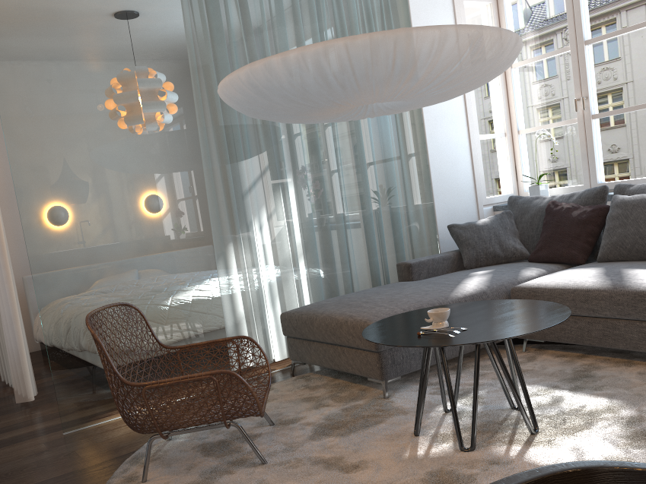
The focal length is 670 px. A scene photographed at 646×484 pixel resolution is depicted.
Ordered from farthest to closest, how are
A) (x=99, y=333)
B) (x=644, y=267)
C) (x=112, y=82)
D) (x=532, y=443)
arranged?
(x=112, y=82)
(x=644, y=267)
(x=99, y=333)
(x=532, y=443)

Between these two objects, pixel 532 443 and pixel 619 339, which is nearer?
pixel 532 443

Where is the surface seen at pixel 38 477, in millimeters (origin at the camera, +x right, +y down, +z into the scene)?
(-1277, 1059, 2993)

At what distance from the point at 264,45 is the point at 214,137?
0.70 meters

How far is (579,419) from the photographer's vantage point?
2.69 m

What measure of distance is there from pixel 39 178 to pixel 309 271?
1.74 metres

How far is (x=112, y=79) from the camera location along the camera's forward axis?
3830mm

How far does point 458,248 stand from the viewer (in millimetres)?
5230

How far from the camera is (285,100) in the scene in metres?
2.97

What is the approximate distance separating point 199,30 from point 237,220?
115 cm

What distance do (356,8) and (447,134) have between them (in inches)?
45.7

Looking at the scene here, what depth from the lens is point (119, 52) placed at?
3857 millimetres

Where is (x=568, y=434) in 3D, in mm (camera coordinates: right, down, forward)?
(951, 746, 2550)

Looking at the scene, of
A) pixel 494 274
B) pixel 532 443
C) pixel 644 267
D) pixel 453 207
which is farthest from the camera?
pixel 453 207

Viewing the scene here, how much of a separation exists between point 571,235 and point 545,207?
17.6 inches

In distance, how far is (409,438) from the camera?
9.06 feet

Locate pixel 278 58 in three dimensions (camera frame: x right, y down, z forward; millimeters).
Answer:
(-175, -728, 2733)

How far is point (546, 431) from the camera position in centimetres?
261

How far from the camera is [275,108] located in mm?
3090

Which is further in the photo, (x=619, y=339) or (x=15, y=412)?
(x=15, y=412)

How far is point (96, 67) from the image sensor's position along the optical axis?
12.4ft

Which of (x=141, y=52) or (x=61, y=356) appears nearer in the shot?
(x=61, y=356)

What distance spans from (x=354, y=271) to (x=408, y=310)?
1.22 metres
